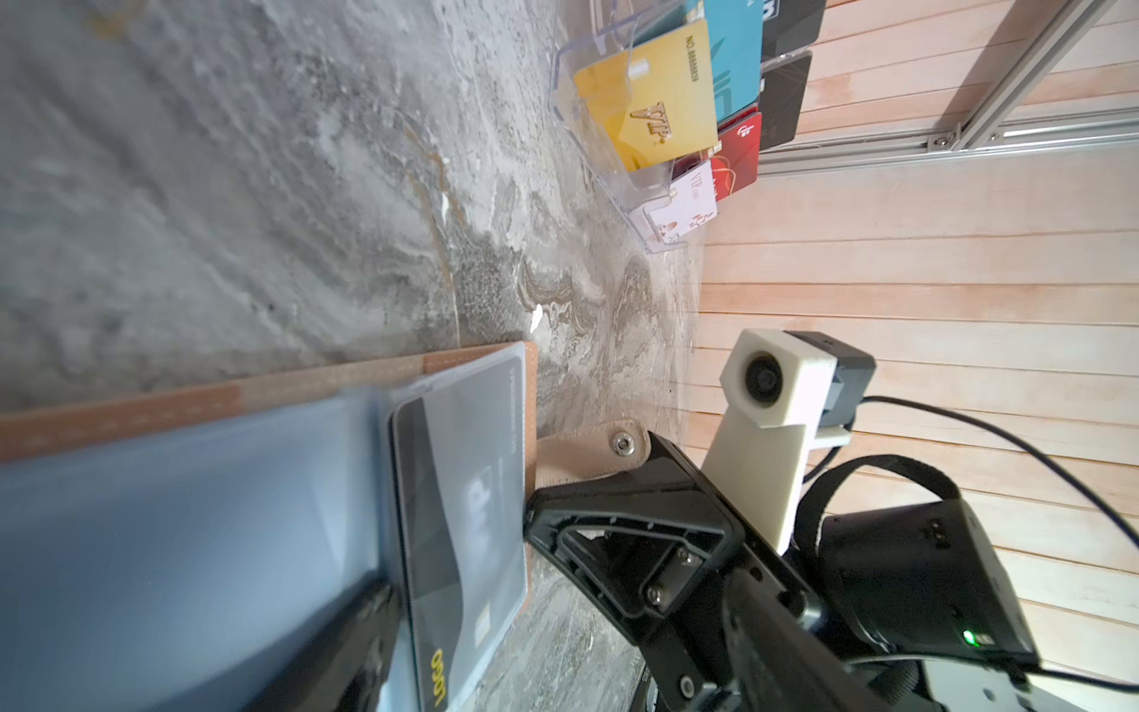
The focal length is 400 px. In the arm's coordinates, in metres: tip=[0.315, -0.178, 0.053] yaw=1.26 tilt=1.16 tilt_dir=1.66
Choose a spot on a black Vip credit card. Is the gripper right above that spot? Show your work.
Black Vip credit card: at (469, 493)
Where the gripper would land: (444, 564)
Error right in the image ≈ 0.011 m
Error up in the image ≈ 0.014 m
Image right, in the arm's axes = (cos(yaw), sin(yaw)) = (cos(1.26), sin(1.26)) = (0.306, 0.952)
Image up, in the arm's axes = (-sin(yaw), cos(yaw)) = (-0.952, 0.306)
Move = error right · image right + error up · image up = 0.011 · (0.306, 0.952) + 0.014 · (-0.952, 0.306) = (-0.010, 0.015) m
Goal = tip + move = (0.315, -0.178) + (-0.010, 0.015) = (0.305, -0.163) m
Distance to move = √((-0.010)² + 0.015²) = 0.018 m
Lined up (within 0.02 m)? 0.018 < 0.02, so yes
